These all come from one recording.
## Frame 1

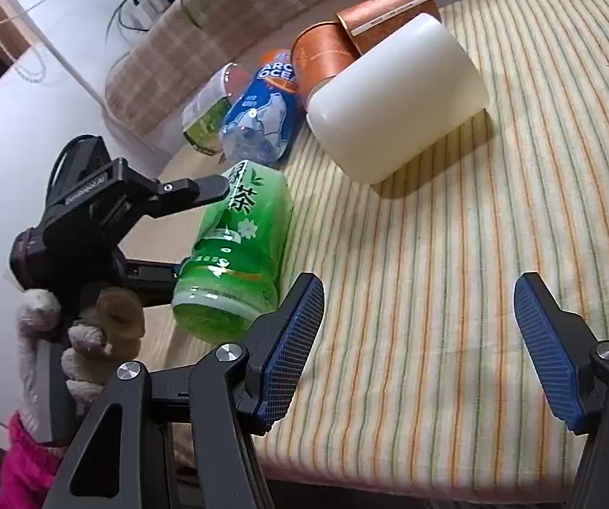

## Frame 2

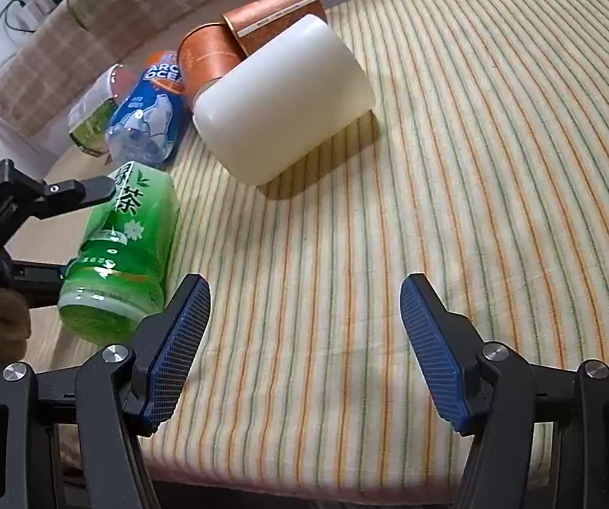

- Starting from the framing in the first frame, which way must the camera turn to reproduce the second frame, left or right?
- Right.
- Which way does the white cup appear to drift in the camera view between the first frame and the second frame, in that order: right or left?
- Left.
